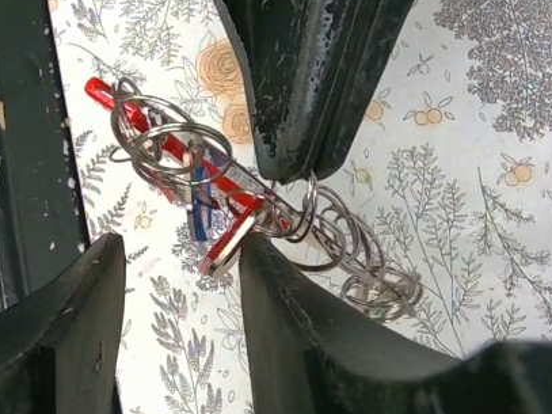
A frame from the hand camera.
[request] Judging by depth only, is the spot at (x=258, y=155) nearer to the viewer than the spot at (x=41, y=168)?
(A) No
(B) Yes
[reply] (B)
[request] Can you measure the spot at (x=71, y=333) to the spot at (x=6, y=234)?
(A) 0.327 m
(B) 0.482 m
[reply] (A)
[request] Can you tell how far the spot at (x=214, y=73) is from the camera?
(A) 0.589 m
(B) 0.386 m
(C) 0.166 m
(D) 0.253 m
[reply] (B)
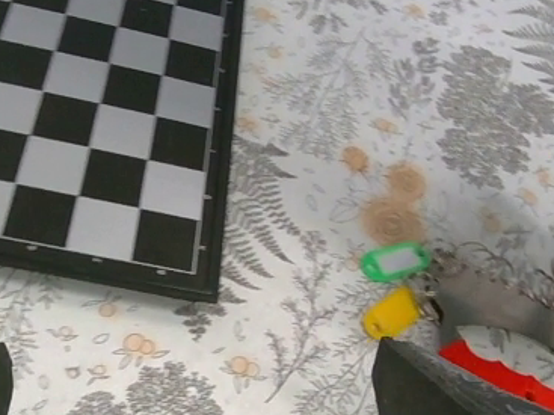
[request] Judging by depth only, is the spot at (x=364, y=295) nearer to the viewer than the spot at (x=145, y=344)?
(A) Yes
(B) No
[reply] (B)
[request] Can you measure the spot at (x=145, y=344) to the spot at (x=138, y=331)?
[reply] 0.009 m
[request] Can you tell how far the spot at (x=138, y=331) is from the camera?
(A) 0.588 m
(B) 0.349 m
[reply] (B)
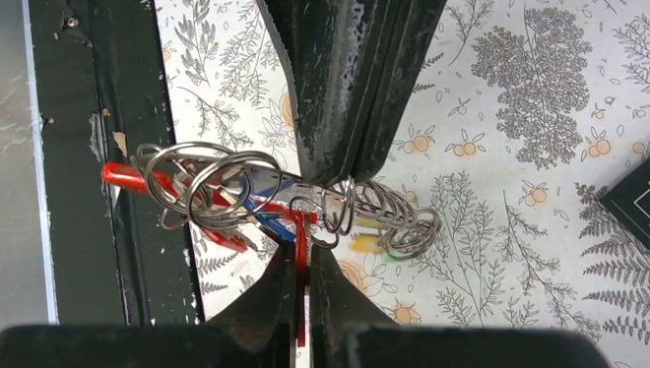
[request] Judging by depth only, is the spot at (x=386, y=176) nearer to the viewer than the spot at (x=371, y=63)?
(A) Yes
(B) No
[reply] (B)
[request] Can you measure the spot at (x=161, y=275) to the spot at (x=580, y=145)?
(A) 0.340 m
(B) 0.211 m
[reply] (A)
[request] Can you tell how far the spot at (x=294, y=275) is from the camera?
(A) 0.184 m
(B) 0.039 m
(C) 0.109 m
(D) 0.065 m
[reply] (C)
